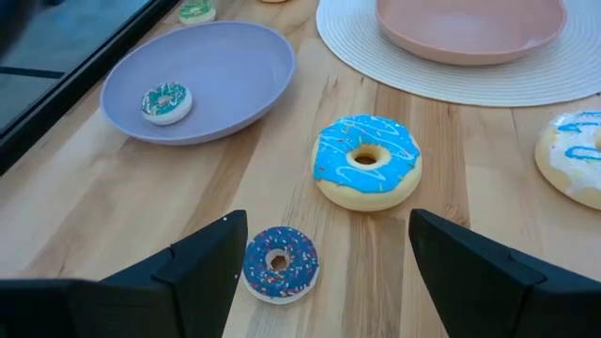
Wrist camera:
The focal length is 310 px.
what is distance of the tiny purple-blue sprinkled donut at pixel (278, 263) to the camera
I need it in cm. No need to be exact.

19 cm.

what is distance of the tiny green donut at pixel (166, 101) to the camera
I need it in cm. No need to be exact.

28 cm.

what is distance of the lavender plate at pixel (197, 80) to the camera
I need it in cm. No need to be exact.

32 cm.

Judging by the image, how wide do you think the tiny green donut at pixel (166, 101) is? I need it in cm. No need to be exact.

5 cm.

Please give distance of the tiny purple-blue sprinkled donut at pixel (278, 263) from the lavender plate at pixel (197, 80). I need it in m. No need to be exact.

0.22 m.

